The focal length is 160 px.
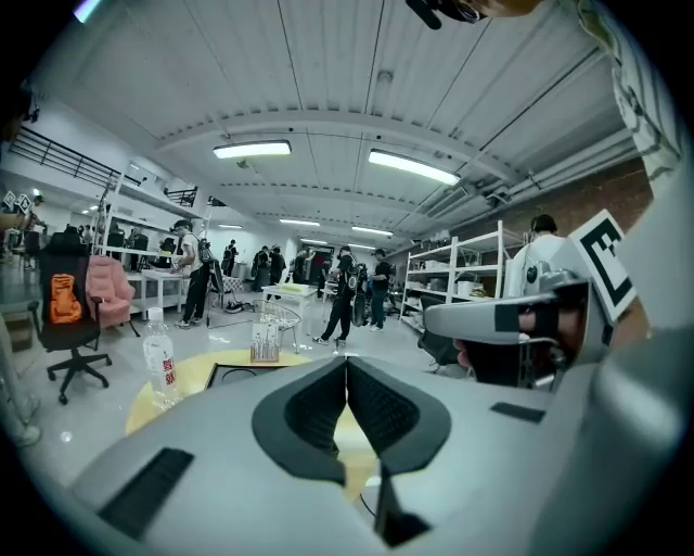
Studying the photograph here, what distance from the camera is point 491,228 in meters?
2.31

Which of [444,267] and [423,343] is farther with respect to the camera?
[444,267]

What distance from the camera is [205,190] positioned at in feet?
9.15

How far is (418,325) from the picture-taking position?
3.41 meters

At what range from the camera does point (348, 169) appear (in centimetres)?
254.1

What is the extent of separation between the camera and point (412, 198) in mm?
3104

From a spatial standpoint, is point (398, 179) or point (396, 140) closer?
point (396, 140)

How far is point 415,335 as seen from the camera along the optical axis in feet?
11.21

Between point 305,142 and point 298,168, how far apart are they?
0.74 m

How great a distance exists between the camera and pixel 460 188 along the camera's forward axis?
2.09m

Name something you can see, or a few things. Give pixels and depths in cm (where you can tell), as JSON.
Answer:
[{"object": "table", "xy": [183, 379]}, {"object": "box", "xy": [230, 375], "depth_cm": 31.3}]

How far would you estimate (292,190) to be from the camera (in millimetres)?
3305

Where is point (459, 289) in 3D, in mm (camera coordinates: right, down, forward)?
(1827, 185, 2346)

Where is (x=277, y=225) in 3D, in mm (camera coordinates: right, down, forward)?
(-2022, -1538, 4444)

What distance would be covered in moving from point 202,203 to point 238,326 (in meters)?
2.91

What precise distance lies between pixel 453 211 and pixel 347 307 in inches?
109.59

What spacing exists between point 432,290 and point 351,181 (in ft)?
8.93

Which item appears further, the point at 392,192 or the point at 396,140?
the point at 392,192
